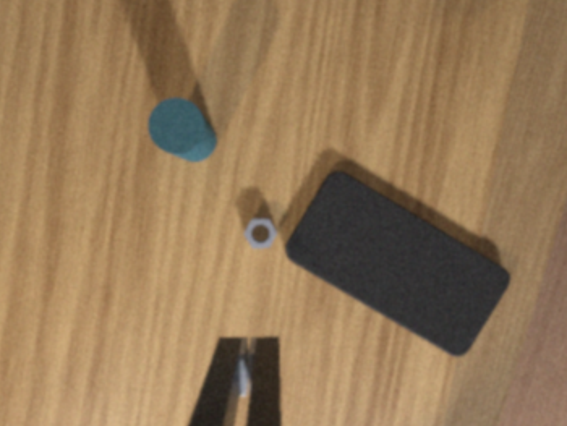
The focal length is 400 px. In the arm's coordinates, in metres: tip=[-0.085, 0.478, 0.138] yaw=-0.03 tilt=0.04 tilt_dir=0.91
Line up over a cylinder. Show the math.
Cylinder: at (182, 130)
Going straight down, the gripper lands at: (257, 279)
Gap right in the image ~ -0.038 m
Gap up in the image ~ 0.094 m
Image right, in the arm's axes = (cos(yaw), sin(yaw)) = (cos(-0.03), sin(-0.03)) = (1.000, -0.030)
Image up, in the arm's axes = (-sin(yaw), cos(yaw)) = (0.030, 1.000)
Move = gap right * image right + gap up * image up = -0.038 * (1.000, -0.030) + 0.094 * (0.030, 1.000) = (-0.035, 0.095) m
Goal = tip + move = (-0.085, 0.478) + (-0.035, 0.095) = (-0.120, 0.573) m
Distance to move = sqrt((-0.035)**2 + 0.095**2) = 0.101 m
Lined up to begin with (within 0.02 m)? 0.101 >= 0.02, so no
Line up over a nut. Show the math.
Nut: at (255, 242)
Going straight down, the gripper lands at: (257, 279)
Gap right in the image ~ -0.001 m
Gap up in the image ~ 0.027 m
Image right, in the arm's axes = (cos(yaw), sin(yaw)) = (cos(-0.03), sin(-0.03)) = (1.000, -0.030)
Image up, in the arm's axes = (-sin(yaw), cos(yaw)) = (0.030, 1.000)
Move = gap right * image right + gap up * image up = -0.001 * (1.000, -0.030) + 0.027 * (0.030, 1.000) = (0.000, 0.027) m
Goal = tip + move = (-0.085, 0.478) + (0.000, 0.027) = (-0.085, 0.505) m
Distance to move = sqrt(0.000**2 + 0.027**2) = 0.027 m
Lined up to begin with (within 0.02 m)? 0.027 >= 0.02, so no
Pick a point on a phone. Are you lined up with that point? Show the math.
Phone: at (397, 263)
Going straight down, the gripper lands at: (257, 279)
Gap right in the image ~ 0.095 m
Gap up in the image ~ 0.012 m
Image right, in the arm's axes = (cos(yaw), sin(yaw)) = (cos(-0.03), sin(-0.03)) = (1.000, -0.030)
Image up, in the arm's axes = (-sin(yaw), cos(yaw)) = (0.030, 1.000)
Move = gap right * image right + gap up * image up = 0.095 * (1.000, -0.030) + 0.012 * (0.030, 1.000) = (0.095, 0.009) m
Goal = tip + move = (-0.085, 0.478) + (0.095, 0.009) = (0.010, 0.487) m
Distance to move = sqrt(0.095**2 + 0.009**2) = 0.095 m
Lined up (within 0.02 m)? 0.095 >= 0.02, so no
